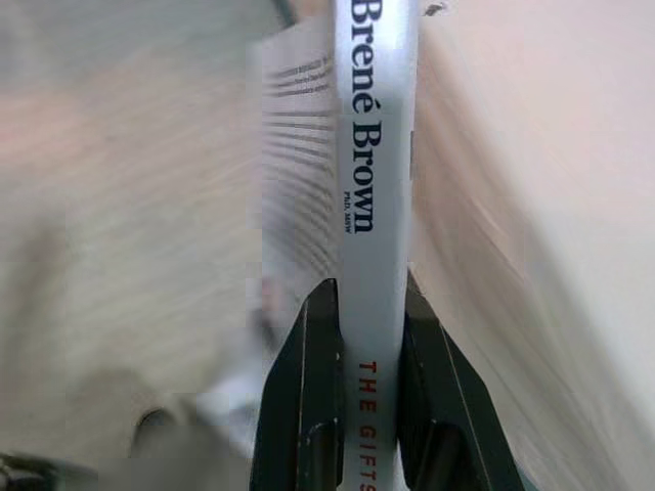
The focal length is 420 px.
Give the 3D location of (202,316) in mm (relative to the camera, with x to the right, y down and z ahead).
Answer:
(-204, 124, 667)

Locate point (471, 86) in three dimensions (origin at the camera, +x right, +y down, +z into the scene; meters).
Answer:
(0.096, -0.103, 0.277)

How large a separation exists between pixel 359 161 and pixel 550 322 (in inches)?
9.64

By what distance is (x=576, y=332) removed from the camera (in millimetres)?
248

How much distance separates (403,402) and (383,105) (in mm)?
53

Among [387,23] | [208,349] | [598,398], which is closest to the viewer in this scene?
[387,23]

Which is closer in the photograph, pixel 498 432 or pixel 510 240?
pixel 498 432

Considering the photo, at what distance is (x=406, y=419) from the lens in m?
0.074

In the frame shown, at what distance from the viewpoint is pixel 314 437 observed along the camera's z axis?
0.061 meters

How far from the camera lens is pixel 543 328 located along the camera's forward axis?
26.3 cm

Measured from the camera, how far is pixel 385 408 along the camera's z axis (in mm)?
78

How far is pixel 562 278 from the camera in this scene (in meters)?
0.251

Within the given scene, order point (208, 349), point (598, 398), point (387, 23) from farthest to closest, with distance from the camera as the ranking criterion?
point (208, 349) → point (598, 398) → point (387, 23)

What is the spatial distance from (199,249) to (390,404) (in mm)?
662

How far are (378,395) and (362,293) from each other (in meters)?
0.021

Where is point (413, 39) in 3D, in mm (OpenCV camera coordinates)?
(13, -30, 62)

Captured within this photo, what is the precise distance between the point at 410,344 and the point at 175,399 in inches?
26.25

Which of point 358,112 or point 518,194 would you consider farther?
point 518,194

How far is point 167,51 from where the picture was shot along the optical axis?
34.14 inches

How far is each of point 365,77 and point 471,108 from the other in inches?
9.54

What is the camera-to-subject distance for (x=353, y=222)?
0.221ft

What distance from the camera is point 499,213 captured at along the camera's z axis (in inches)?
10.88

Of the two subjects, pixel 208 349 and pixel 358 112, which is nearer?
pixel 358 112
